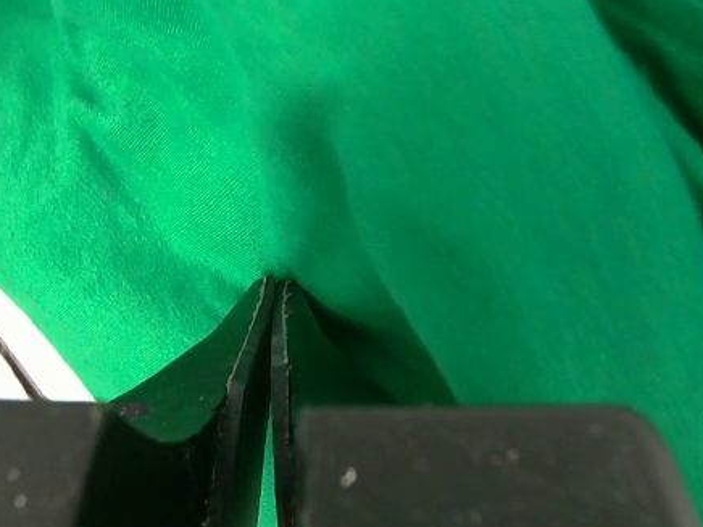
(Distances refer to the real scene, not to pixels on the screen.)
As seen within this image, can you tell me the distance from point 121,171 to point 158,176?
0.038 feet

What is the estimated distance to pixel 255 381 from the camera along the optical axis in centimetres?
8.9

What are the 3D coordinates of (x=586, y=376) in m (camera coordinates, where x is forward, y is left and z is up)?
(0.099, -0.035, -0.017)

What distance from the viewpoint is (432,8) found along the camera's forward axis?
0.09 metres

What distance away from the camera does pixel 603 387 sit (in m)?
0.10

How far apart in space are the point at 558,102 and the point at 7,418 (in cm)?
8.2

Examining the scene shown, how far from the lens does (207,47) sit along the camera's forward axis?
12.0 cm

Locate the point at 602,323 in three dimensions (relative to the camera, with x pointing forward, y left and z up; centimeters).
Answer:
(9.6, -3.7, -0.9)

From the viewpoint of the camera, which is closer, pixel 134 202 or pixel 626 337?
pixel 626 337

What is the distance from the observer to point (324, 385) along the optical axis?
0.288ft

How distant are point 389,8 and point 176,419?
0.07 meters

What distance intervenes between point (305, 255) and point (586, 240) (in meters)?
0.05

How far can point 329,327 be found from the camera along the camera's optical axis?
0.13 m

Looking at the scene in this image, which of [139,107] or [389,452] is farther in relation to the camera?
[139,107]

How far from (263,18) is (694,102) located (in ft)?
0.23

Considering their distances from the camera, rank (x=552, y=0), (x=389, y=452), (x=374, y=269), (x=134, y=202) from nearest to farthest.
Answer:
(x=389, y=452), (x=552, y=0), (x=374, y=269), (x=134, y=202)

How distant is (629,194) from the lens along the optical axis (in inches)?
3.62

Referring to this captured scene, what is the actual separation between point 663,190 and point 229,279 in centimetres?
9.0

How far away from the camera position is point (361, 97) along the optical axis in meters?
0.10

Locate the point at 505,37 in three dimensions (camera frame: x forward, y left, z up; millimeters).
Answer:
(92, -22, 33)

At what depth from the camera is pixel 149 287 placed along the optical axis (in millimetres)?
151

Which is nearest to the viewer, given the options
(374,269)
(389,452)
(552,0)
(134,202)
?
(389,452)

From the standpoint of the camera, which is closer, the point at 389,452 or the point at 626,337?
the point at 389,452
